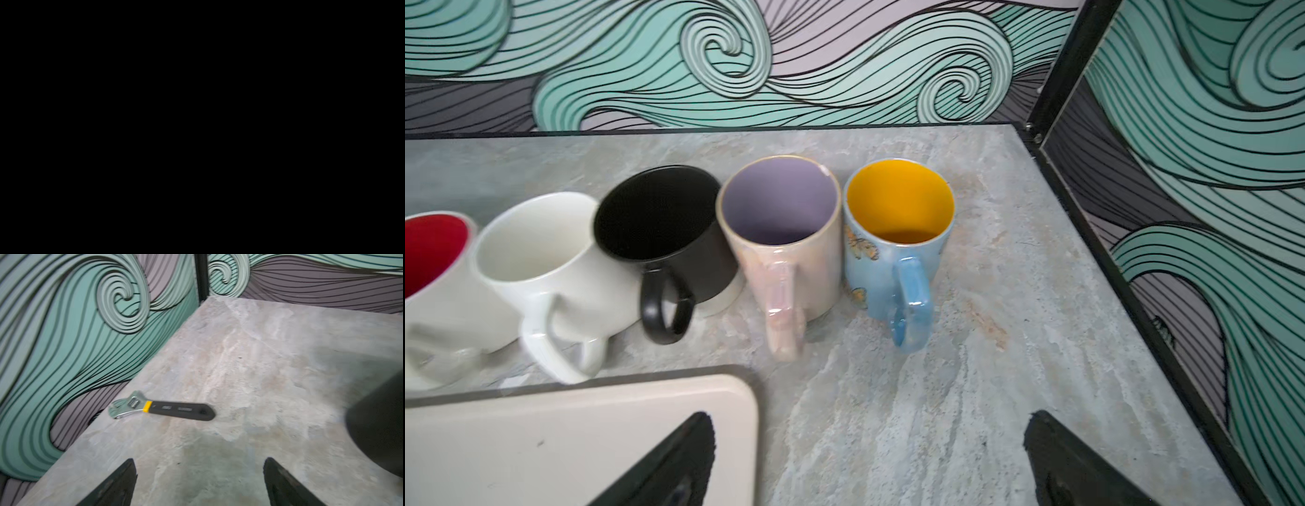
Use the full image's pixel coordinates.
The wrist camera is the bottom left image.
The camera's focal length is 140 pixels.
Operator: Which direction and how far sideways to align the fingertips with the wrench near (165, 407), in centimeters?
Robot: 4.4 cm to the left
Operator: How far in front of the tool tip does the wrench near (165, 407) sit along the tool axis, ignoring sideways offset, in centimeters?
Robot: Around 10.3 cm
